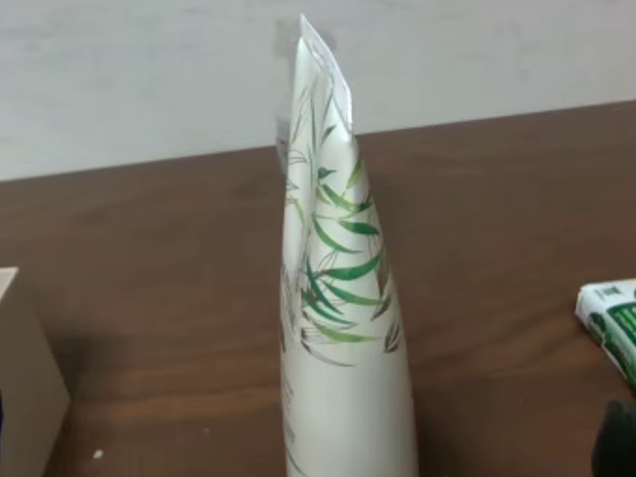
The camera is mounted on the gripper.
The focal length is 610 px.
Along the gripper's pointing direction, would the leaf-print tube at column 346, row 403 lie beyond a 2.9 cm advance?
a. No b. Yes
b
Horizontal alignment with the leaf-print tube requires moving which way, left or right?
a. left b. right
b
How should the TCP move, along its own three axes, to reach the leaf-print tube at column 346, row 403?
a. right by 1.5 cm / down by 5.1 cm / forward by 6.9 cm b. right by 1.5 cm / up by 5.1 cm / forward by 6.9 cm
a
